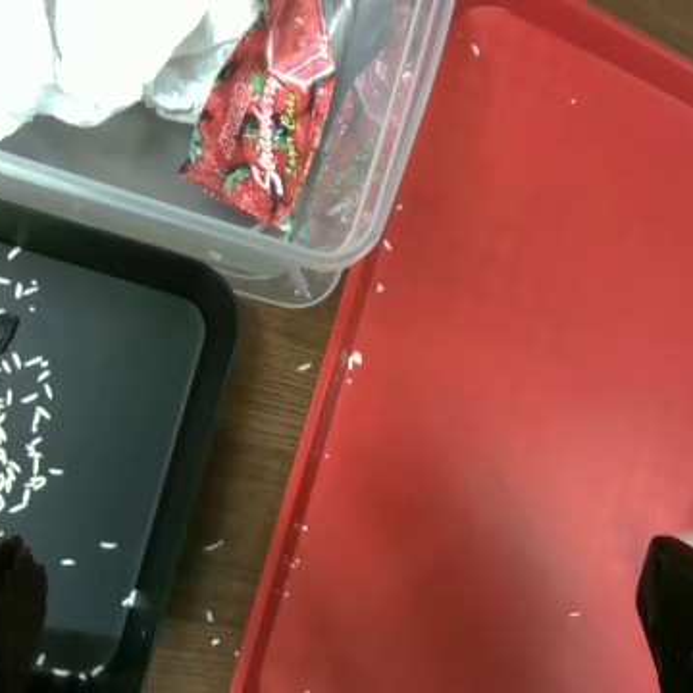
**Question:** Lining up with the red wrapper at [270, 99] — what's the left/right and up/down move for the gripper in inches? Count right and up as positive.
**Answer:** (-1, 2)

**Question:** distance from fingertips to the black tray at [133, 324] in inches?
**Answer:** 8

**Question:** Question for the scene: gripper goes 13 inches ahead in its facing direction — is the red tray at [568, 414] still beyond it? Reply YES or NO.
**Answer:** NO.

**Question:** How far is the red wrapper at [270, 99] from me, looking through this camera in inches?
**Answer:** 11

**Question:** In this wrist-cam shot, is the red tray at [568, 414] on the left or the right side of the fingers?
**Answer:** right

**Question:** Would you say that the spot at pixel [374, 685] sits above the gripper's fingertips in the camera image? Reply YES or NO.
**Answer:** NO.

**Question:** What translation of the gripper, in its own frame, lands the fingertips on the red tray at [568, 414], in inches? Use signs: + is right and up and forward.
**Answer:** (5, -4, 8)

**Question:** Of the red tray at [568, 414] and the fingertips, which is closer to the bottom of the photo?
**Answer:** The fingertips.

